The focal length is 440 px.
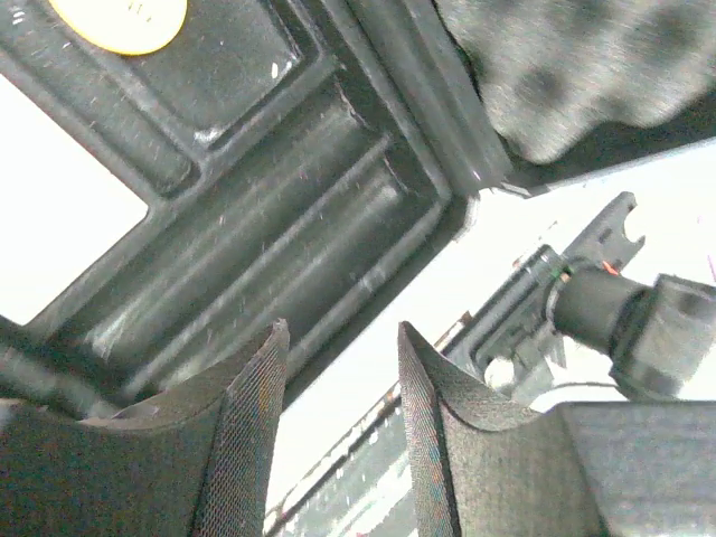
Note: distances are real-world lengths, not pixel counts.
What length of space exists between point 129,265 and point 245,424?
12.9 cm

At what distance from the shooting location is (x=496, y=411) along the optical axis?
0.242 ft

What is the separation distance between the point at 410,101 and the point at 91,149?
0.443 feet

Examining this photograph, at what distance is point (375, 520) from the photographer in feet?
1.18

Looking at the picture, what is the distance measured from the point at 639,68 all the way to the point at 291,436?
0.28 meters

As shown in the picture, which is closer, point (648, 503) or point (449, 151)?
point (648, 503)

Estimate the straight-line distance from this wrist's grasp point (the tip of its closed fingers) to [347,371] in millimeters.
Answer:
154

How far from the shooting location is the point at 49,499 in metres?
0.04

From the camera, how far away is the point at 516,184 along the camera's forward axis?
0.23 m

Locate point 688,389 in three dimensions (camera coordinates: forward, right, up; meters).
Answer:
(0.255, 0.192, -0.068)

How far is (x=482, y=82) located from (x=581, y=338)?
0.22 m

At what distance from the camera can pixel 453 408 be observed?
7.6 cm

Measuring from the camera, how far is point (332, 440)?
311 millimetres

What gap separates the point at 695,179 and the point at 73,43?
0.50 metres

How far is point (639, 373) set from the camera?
0.898ft

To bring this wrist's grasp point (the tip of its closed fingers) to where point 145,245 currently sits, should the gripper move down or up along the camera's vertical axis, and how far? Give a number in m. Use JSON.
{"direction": "up", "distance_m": 0.031}

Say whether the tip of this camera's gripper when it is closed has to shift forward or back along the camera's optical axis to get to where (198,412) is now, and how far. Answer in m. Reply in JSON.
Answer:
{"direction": "back", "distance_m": 0.075}

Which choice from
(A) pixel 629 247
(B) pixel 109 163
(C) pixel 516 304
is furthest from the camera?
(A) pixel 629 247

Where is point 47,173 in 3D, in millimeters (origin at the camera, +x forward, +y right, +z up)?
(161, -117, 37)

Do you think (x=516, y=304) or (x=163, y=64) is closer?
(x=163, y=64)

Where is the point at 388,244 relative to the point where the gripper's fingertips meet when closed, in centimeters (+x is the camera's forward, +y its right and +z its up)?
(9.2, 2.2, 3.5)

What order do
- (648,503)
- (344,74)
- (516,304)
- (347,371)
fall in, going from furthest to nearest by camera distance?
(516,304)
(347,371)
(344,74)
(648,503)

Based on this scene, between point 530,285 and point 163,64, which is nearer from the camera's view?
point 163,64

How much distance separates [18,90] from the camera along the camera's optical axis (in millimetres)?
153

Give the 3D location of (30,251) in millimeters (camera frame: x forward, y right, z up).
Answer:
(166, -127, 9)

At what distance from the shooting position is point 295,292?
0.24 metres

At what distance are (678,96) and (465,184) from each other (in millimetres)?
96
